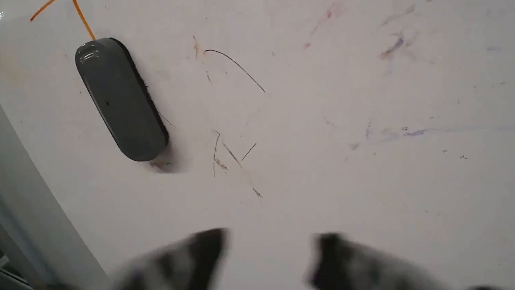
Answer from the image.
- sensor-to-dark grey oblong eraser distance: 11.5 in.
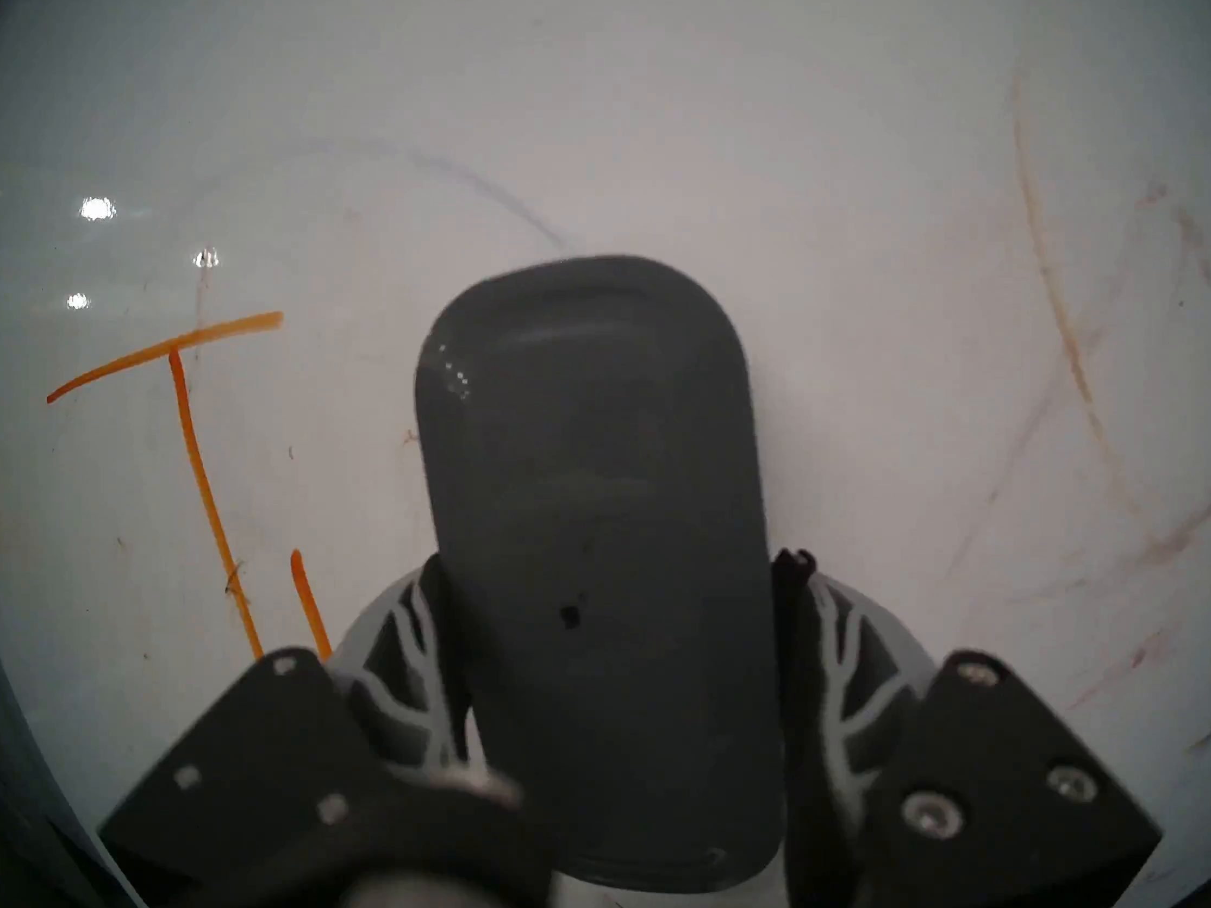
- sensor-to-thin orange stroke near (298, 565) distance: 5.1 in.
